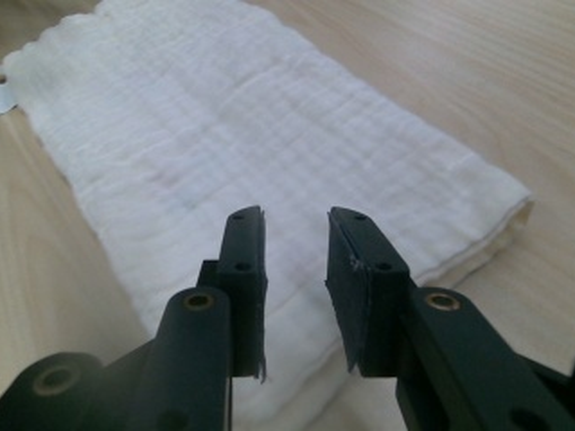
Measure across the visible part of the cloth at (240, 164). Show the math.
True size ≈ 14.4 cm
Opposite edges: (117, 275), (344, 71)
Apparent size = √((344 - 117)² + (275 - 71)²) = 305 px
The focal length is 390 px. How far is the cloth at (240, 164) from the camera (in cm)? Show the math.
Depth = focal length · true size / apparent size = 390 · 14.4 / 305 = 18.4 cm
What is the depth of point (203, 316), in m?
0.064
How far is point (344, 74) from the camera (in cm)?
19.5
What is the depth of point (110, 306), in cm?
15.5
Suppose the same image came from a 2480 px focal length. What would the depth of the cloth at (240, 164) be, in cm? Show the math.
Depth = focal length · true size / apparent size = 2480 · 14.4 / 305 = 117.1 cm
